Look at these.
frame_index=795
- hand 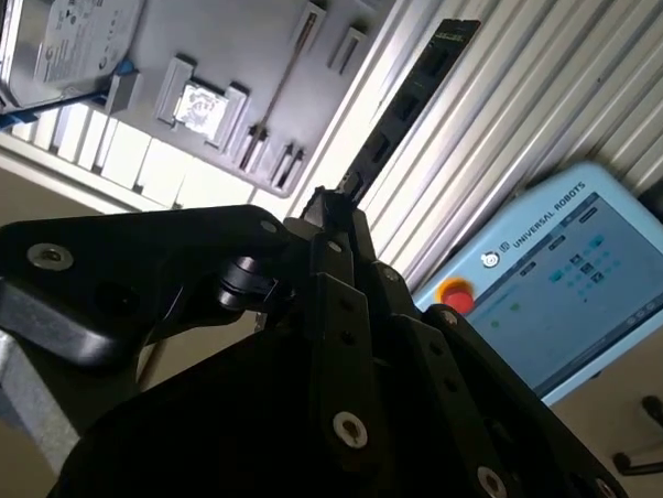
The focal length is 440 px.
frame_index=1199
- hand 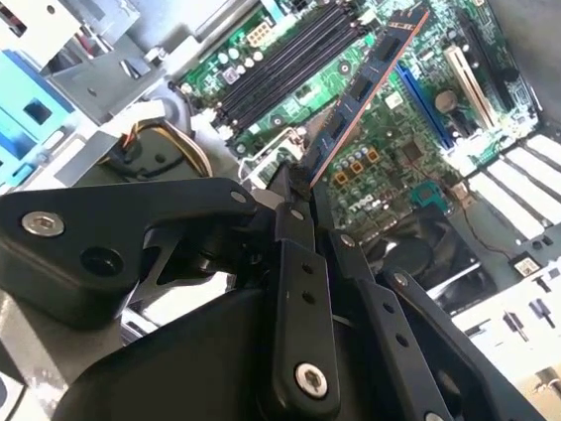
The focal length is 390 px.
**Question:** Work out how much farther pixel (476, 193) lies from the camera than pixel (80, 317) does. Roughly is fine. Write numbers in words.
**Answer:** three hundred four millimetres

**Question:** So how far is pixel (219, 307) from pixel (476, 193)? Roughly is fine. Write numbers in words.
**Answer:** three hundred fifty-four millimetres

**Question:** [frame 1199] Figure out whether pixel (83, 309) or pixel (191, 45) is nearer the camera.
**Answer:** pixel (83, 309)

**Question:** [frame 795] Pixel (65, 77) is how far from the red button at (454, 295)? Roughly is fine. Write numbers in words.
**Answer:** three hundred fifty-three millimetres

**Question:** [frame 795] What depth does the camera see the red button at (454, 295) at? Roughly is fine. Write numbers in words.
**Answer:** four hundred twelve millimetres

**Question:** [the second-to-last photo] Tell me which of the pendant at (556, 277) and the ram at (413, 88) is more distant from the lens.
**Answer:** the pendant

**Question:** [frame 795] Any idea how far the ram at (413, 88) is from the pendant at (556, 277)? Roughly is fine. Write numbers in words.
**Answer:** three hundred fifty-seven millimetres

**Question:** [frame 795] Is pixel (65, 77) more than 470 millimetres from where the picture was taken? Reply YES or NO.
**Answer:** NO

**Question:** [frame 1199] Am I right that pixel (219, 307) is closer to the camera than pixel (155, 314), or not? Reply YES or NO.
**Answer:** YES

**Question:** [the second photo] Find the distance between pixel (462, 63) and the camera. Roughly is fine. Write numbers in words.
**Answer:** three hundred twenty-five millimetres

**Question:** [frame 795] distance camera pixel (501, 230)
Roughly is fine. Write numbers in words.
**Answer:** four hundred two millimetres

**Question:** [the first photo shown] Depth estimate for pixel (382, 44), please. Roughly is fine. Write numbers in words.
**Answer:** three hundred fifty-four millimetres

